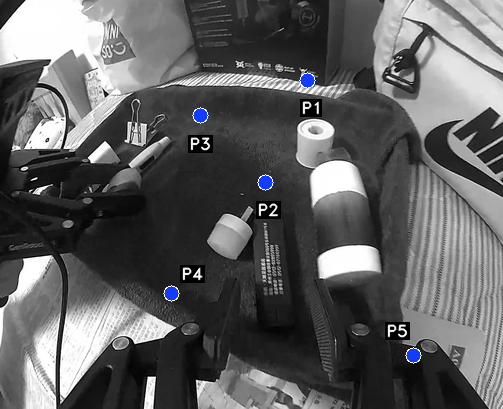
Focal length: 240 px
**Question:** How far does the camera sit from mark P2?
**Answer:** 18.7 centimeters.

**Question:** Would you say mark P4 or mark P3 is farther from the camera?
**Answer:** Mark P3.

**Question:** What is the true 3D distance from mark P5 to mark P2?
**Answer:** 15.6 centimeters.

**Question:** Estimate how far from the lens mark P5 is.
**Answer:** 5.5 centimeters.

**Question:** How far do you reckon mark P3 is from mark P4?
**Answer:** 19.3 centimeters.

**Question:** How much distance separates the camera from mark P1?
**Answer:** 28.3 centimeters.

